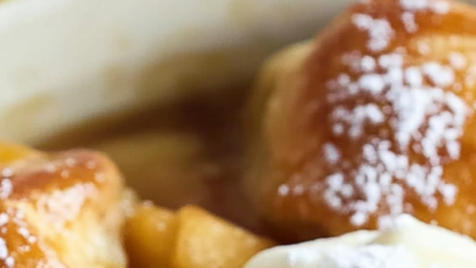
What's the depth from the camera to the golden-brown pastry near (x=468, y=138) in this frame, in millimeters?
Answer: I'd estimate 372 millimeters.
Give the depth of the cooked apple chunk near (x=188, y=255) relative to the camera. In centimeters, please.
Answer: The depth is 36.4 centimeters.
